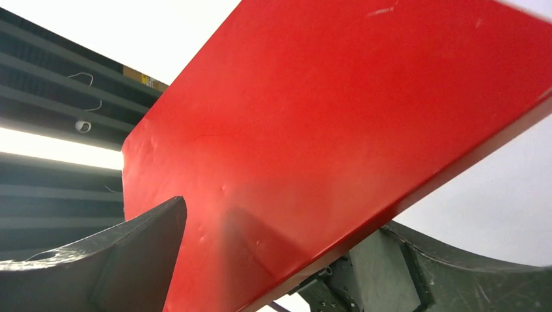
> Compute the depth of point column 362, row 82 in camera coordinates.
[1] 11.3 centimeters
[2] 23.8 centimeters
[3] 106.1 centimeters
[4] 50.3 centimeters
[1] 11.3 centimeters
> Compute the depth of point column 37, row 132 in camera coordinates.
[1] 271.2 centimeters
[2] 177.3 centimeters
[2] 177.3 centimeters
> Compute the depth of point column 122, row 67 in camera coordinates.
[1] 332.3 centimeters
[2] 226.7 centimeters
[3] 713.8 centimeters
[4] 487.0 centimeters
[2] 226.7 centimeters
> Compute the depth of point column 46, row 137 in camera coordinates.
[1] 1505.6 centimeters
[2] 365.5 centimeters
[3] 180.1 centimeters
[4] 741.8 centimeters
[3] 180.1 centimeters
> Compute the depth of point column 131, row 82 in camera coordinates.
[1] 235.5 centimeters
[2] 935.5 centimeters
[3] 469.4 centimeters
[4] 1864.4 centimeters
[1] 235.5 centimeters
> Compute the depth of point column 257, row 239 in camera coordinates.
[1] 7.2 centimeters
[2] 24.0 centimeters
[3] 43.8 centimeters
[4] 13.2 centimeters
[4] 13.2 centimeters
